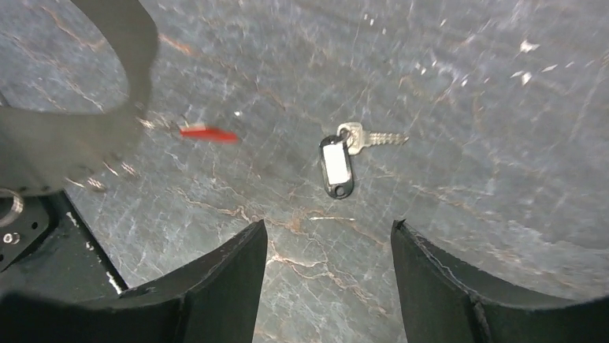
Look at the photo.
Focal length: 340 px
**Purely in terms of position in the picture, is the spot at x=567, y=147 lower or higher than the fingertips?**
Higher.

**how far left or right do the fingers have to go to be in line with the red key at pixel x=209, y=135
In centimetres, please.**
10 cm to the left.

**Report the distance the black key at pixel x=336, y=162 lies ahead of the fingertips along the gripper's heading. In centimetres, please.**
10 cm.

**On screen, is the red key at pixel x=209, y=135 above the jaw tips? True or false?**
True.

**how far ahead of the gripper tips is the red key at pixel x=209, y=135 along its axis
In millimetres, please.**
132 mm.

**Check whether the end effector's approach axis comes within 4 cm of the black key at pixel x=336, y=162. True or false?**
False.

